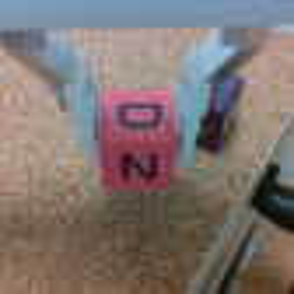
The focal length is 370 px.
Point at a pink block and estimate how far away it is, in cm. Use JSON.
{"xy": [138, 138], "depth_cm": 17.0}
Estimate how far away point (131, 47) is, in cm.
30.9
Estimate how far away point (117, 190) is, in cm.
21.4
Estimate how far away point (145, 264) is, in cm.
18.5
